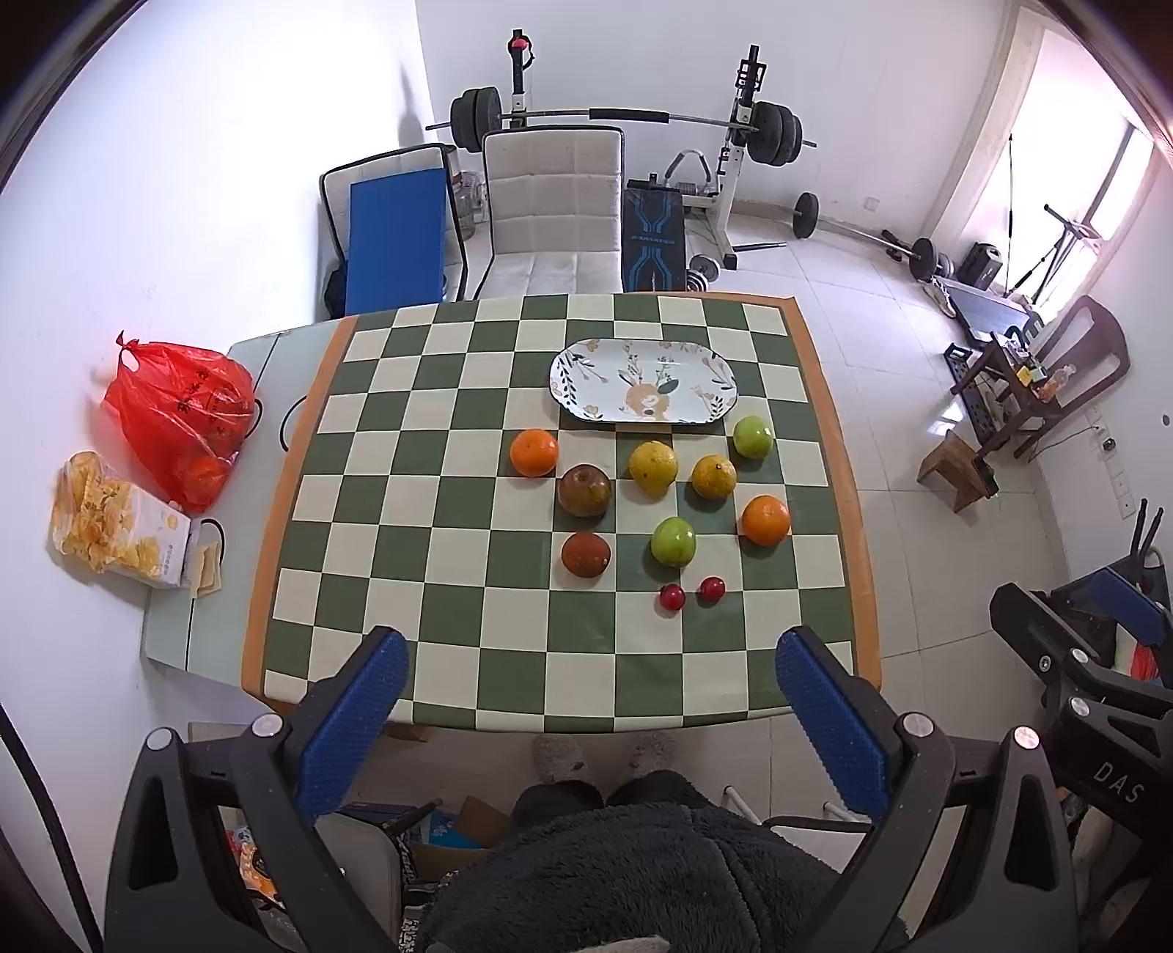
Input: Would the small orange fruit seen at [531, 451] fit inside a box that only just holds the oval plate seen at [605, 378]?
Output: yes
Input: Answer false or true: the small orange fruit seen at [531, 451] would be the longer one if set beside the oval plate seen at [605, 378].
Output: false
